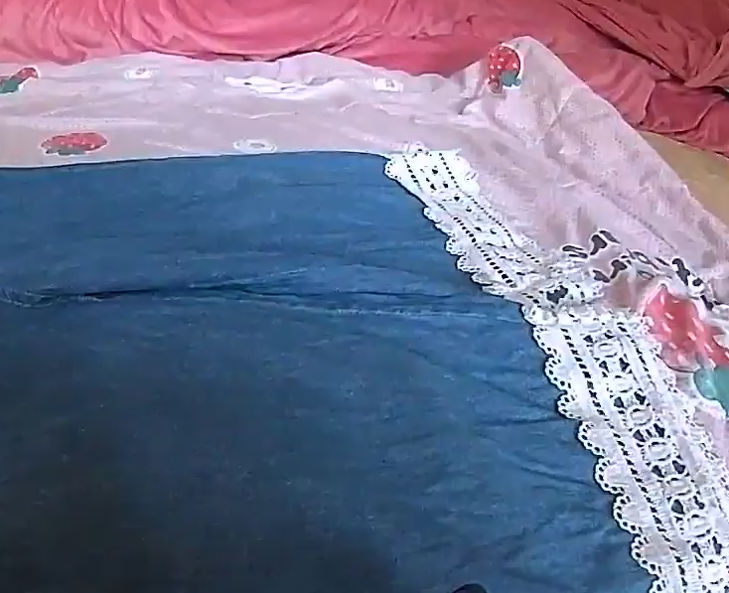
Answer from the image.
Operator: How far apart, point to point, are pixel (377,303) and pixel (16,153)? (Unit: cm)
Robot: Roughly 34.2 cm in a straight line.
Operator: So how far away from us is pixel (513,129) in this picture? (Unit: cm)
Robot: The depth is 61.9 cm.
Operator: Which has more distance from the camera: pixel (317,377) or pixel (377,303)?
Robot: Farther: pixel (377,303)
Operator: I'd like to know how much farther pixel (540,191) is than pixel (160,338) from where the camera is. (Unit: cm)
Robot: Something like 22.8 cm.
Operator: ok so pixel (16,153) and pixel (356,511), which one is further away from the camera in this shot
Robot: My answer is pixel (16,153).
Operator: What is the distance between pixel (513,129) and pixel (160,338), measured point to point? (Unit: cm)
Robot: It's about 49.3 cm.
